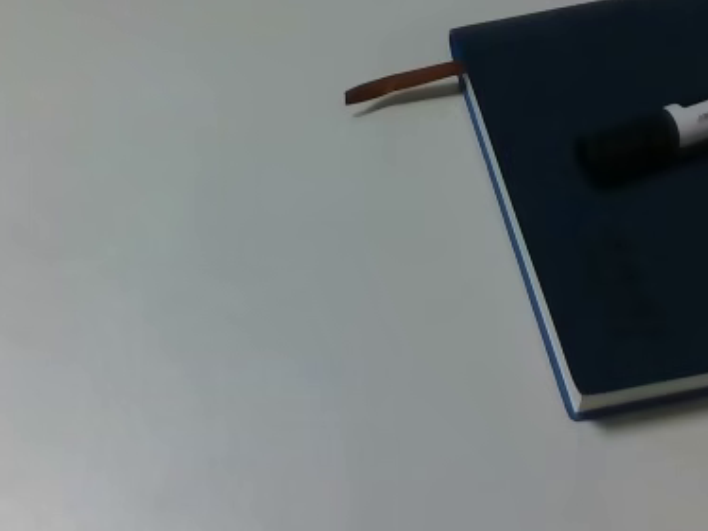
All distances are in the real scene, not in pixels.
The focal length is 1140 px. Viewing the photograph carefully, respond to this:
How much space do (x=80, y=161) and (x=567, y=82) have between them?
18.1 centimetres

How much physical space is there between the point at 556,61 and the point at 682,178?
65 mm

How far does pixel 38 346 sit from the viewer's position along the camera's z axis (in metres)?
0.385

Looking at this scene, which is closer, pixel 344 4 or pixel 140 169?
pixel 140 169

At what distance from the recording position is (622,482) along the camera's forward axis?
0.358m

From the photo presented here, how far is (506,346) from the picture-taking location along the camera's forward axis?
0.381 meters

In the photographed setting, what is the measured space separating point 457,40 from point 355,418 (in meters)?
0.152

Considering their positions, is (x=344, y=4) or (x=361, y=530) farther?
(x=344, y=4)

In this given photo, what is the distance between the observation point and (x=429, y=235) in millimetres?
403

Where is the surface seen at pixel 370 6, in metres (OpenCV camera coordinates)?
(0.007, -0.104, 0.455)

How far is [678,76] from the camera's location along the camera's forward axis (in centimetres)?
41.4

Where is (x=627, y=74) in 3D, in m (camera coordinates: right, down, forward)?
(0.099, -0.069, 0.416)

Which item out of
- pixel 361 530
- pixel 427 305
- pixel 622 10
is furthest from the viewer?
pixel 622 10

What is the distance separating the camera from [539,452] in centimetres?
36.3

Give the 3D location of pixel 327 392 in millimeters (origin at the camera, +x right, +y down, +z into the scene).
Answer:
(-9, 41, 374)

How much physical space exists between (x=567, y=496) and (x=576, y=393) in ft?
0.101

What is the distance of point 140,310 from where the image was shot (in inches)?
15.37

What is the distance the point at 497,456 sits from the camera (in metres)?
0.363

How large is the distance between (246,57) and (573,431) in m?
0.190

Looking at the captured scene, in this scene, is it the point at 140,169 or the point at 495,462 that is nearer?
the point at 495,462

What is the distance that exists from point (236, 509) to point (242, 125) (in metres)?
0.147

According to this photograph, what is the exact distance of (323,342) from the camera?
383 millimetres

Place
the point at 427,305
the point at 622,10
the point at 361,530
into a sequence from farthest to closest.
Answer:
the point at 622,10, the point at 427,305, the point at 361,530
